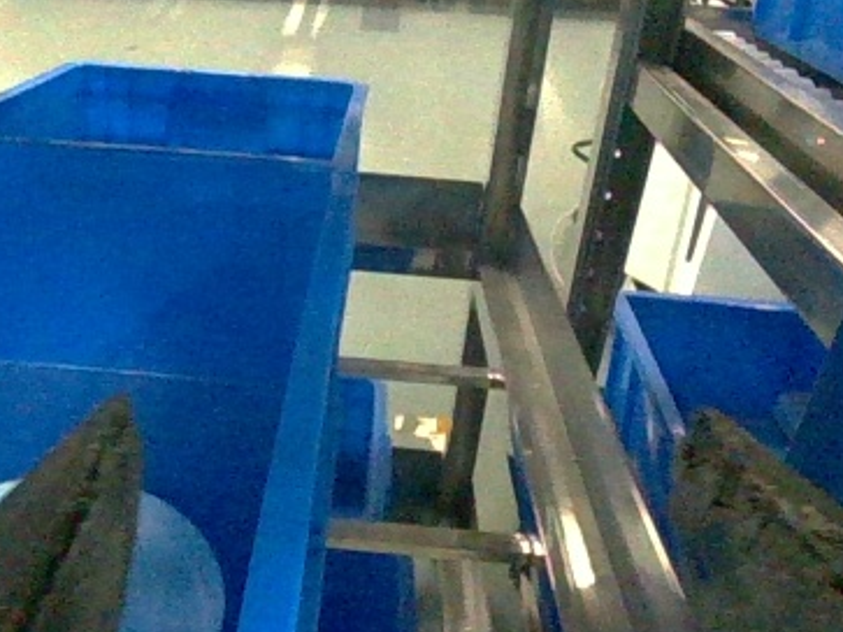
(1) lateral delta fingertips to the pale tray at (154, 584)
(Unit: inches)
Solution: My estimate is 3.7 in left.
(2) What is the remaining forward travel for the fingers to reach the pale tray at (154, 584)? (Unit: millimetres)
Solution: About 223 mm along the axis.
